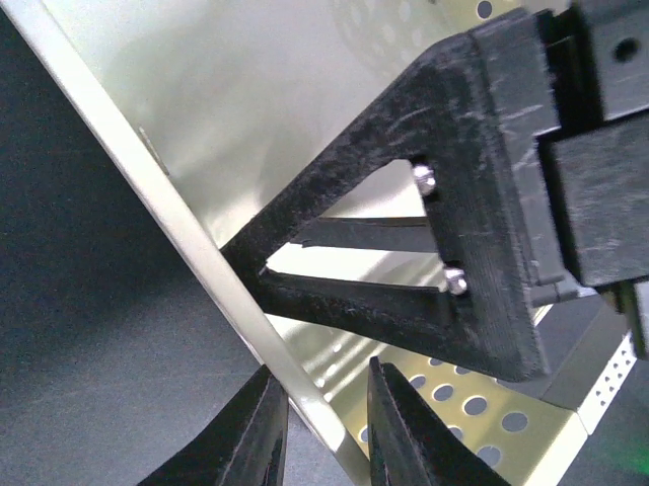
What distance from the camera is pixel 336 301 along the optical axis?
0.307 ft

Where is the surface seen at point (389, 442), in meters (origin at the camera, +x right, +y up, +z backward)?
(0.011, -0.034, -0.068)

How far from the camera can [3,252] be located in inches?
5.04

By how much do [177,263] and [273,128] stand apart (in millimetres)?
69

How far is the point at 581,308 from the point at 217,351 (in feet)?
0.742

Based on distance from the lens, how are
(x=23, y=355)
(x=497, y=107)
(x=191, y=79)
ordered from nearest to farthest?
(x=497, y=107), (x=23, y=355), (x=191, y=79)

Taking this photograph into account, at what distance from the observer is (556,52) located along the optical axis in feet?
0.224

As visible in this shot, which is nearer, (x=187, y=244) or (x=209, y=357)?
(x=187, y=244)

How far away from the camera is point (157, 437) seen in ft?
0.468

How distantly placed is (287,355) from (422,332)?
0.097 feet

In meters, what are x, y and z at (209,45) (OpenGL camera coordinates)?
(-0.047, 0.081, -0.158)

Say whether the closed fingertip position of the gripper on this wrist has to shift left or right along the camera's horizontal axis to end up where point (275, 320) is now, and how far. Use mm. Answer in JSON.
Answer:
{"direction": "left", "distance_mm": 21}

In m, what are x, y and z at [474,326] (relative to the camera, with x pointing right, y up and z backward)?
(0.030, -0.016, -0.079)

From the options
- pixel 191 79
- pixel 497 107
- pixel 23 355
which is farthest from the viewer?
pixel 191 79

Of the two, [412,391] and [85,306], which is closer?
[412,391]

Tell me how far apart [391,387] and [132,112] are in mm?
132

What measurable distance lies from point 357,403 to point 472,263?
0.366 feet

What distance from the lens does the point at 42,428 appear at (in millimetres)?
128

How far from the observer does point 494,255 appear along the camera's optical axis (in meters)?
0.070

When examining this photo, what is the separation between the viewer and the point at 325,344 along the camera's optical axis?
0.564 ft

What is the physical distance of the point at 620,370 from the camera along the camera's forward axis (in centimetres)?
12.7

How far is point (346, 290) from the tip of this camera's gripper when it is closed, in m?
0.023

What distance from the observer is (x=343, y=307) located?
93 mm

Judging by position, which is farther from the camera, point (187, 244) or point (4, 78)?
point (4, 78)

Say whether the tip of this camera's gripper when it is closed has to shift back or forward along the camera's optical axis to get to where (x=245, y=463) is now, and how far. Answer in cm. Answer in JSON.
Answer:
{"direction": "back", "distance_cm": 3.7}

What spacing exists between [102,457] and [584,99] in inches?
6.65

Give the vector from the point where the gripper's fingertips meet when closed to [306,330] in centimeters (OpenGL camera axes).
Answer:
(-0.9, -0.3, -7.2)
